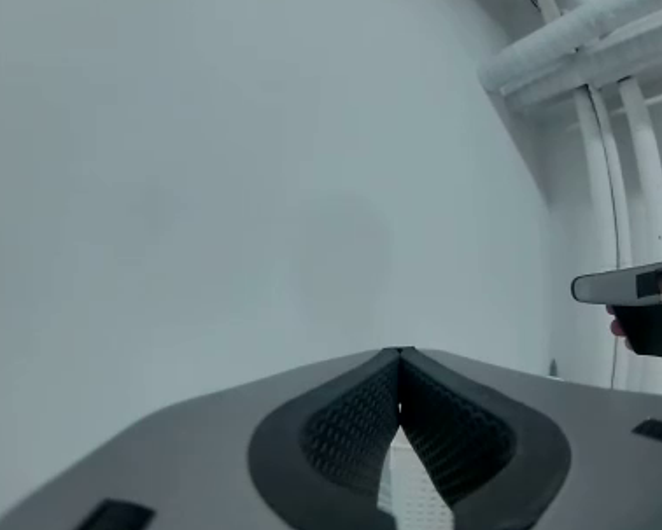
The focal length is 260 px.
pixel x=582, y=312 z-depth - 80.0 cm
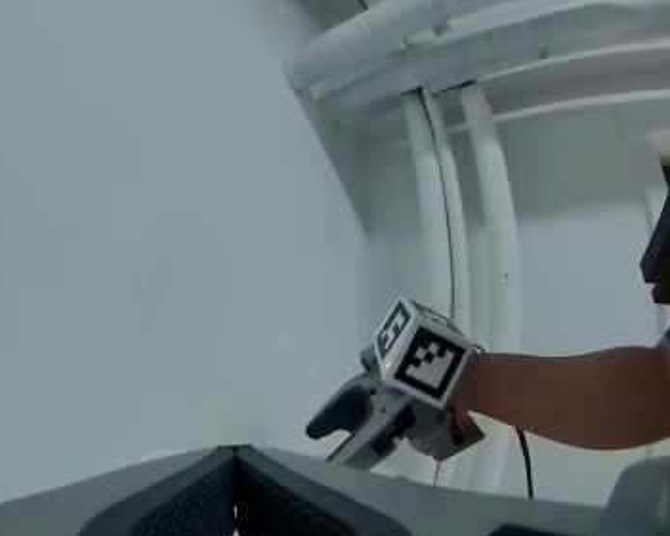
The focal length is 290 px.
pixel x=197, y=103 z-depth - 51.8 cm
